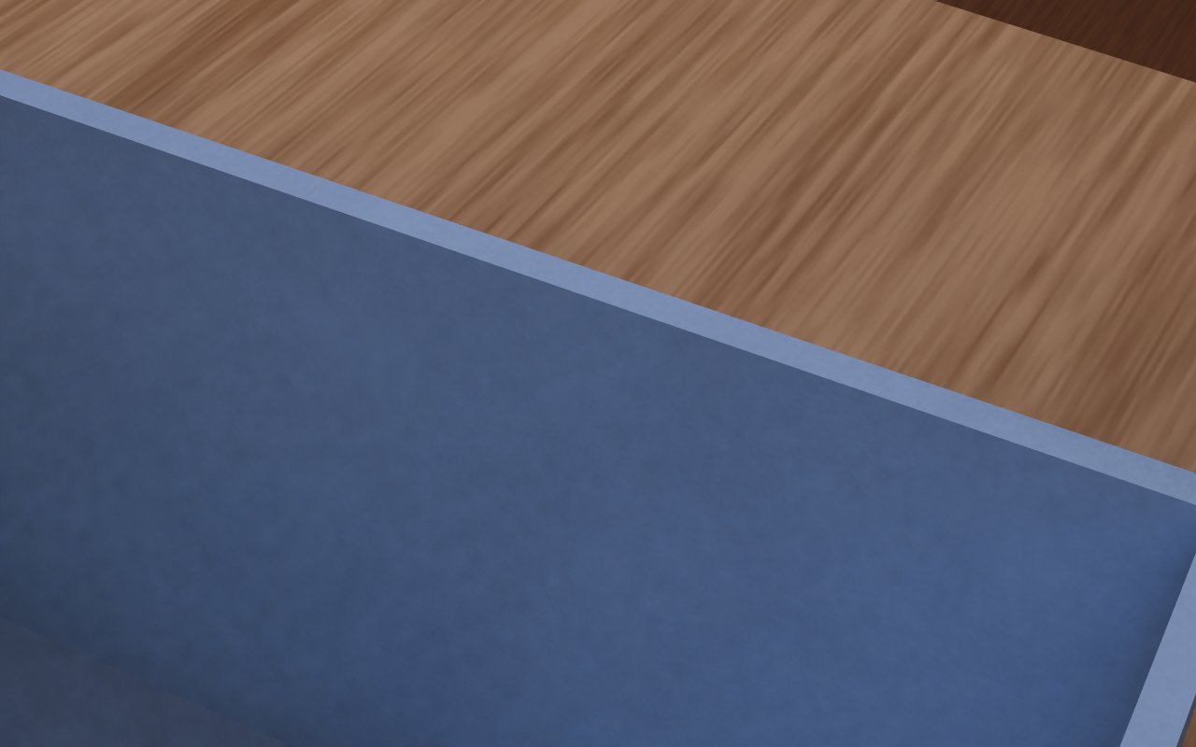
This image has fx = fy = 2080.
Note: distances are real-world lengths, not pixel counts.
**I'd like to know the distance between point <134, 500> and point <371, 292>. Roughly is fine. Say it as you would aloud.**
eight centimetres

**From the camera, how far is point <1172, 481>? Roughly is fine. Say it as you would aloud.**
twenty-three centimetres

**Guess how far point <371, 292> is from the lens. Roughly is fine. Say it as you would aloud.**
twenty-six centimetres

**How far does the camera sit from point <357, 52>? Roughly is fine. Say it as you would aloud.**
fifty centimetres

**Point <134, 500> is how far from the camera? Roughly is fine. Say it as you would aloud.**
thirty-two centimetres

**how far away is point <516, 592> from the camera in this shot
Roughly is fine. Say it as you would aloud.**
twenty-nine centimetres

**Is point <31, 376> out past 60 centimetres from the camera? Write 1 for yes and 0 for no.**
0

